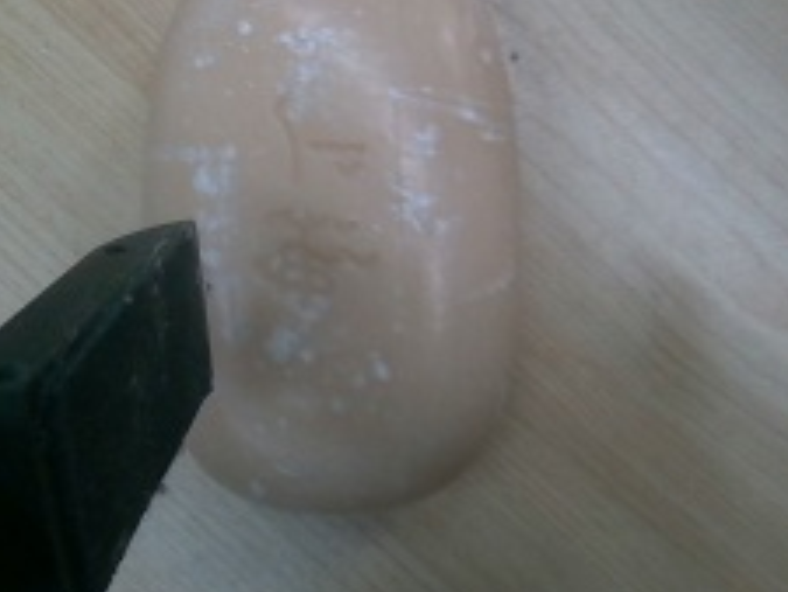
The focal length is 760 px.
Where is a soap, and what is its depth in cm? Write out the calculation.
Pixel: (330, 155)
Endpoints: (148, 217), (516, 217)
Apparent size = 516 - 148 = 368 px
Actual size ≈ 5.4 cm
Depth = focal length * actual size / apparent size = 760 * 5.4 / 368 = 11.2 cm
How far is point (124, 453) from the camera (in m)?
0.072
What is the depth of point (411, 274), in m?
0.105
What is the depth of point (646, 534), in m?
0.126
